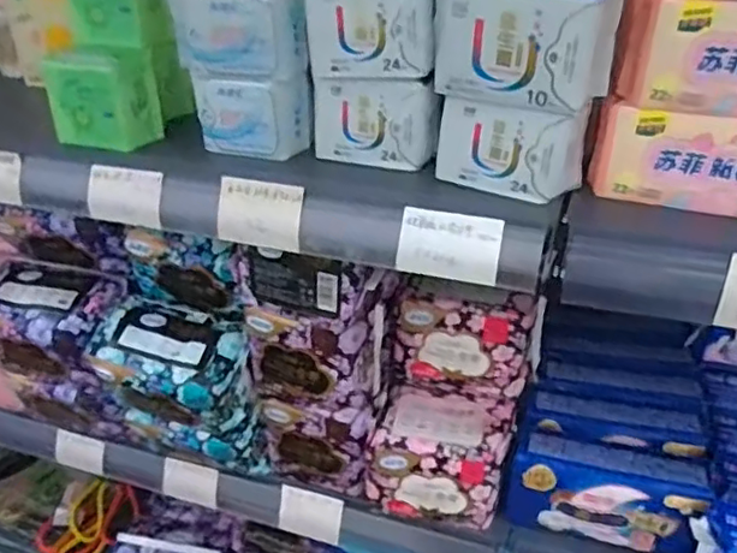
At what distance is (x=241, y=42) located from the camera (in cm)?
48.8

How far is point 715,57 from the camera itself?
403 mm

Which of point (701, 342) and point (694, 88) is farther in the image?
point (701, 342)

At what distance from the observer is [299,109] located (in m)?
0.532

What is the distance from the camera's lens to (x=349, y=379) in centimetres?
60.8

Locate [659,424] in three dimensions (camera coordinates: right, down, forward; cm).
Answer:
(28.3, 14.5, 65.3)

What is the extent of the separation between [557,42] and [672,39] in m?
0.071

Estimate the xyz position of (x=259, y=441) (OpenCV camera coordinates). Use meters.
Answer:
(-0.114, 0.172, 0.696)

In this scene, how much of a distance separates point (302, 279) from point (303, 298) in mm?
18

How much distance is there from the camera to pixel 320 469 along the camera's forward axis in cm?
69.1

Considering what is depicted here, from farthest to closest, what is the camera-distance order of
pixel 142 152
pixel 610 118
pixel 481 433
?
pixel 481 433
pixel 142 152
pixel 610 118

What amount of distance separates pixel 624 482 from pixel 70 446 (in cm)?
59.9

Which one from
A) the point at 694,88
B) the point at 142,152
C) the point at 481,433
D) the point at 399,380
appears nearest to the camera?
the point at 694,88

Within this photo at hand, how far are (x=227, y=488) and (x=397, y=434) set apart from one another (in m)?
0.218

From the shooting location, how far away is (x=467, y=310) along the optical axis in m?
0.627

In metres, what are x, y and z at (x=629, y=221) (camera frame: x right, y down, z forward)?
(0.187, -0.039, 0.480)

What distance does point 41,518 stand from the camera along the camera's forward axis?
1070 mm

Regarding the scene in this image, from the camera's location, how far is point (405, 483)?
2.112 feet

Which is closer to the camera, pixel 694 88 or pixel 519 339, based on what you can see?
pixel 694 88

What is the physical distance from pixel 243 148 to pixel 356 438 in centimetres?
29.8

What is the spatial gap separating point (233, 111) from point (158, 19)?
0.406 ft

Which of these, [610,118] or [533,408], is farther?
[533,408]

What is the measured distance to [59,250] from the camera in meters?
0.700
